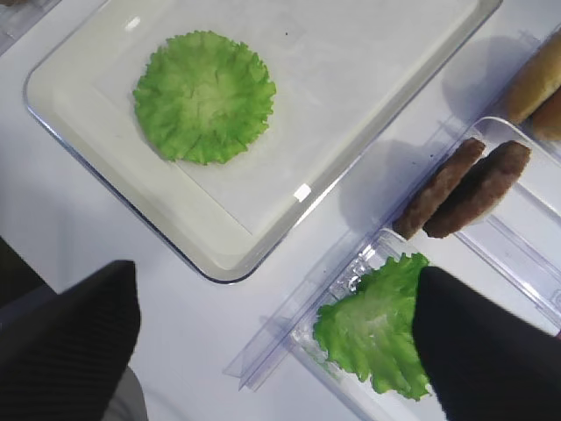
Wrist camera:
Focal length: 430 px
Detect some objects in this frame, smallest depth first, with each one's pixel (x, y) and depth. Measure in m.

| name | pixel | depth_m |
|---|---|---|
| brown burger patty | [489, 180] | 0.272 |
| brown burger patty | [450, 174] | 0.276 |
| green lettuce leaf | [367, 332] | 0.298 |
| brown bread bun | [540, 78] | 0.304 |
| green lettuce leaf | [202, 97] | 0.362 |
| clear plastic container | [513, 249] | 0.363 |
| white tray | [341, 70] | 0.383 |
| clear plastic container | [16, 20] | 0.391 |

